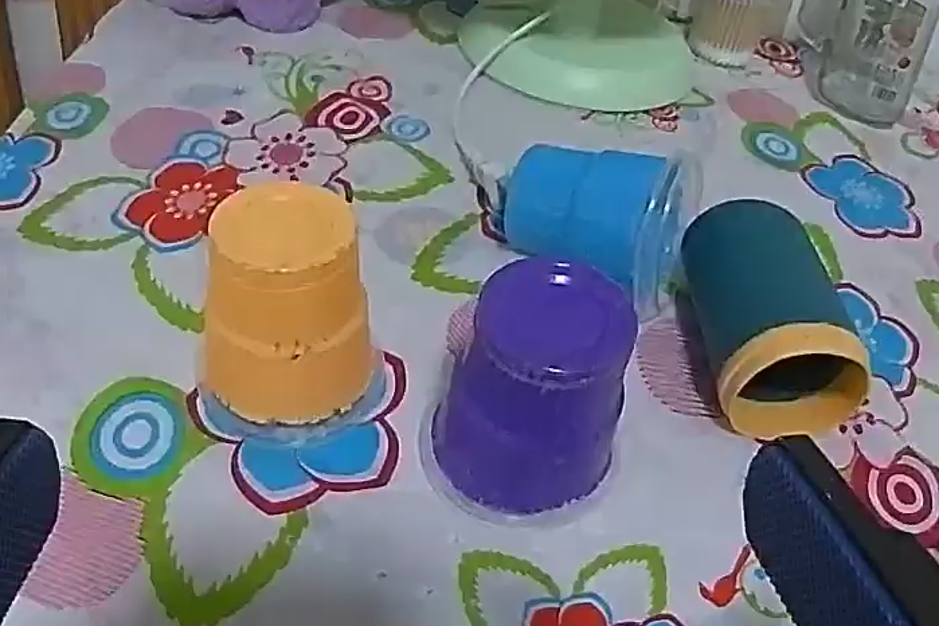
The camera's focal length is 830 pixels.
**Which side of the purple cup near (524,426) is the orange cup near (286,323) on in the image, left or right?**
Left

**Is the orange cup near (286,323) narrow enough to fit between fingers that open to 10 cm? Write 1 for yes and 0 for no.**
1

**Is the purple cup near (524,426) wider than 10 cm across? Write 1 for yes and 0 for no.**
0

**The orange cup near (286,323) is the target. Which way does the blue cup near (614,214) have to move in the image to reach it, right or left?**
Left

